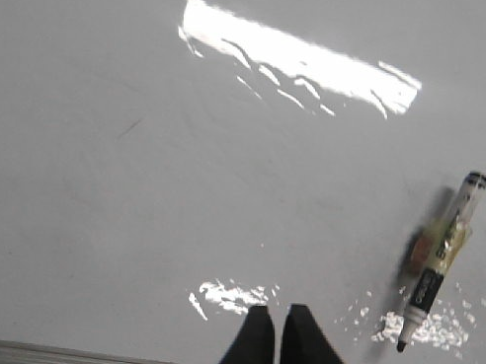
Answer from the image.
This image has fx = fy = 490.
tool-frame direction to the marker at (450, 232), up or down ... down
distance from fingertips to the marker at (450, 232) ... 233 millimeters
